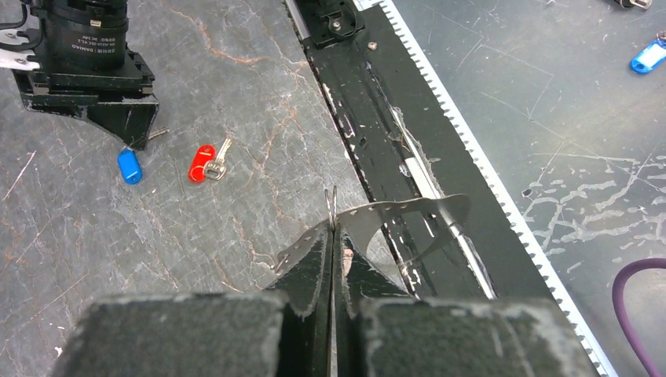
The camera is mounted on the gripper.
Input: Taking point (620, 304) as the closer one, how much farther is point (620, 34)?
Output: 0.110 m.
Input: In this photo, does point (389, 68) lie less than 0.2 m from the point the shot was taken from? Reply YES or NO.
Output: NO.
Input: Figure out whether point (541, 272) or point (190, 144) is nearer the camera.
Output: Point (541, 272).
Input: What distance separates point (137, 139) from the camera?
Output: 0.363 m.
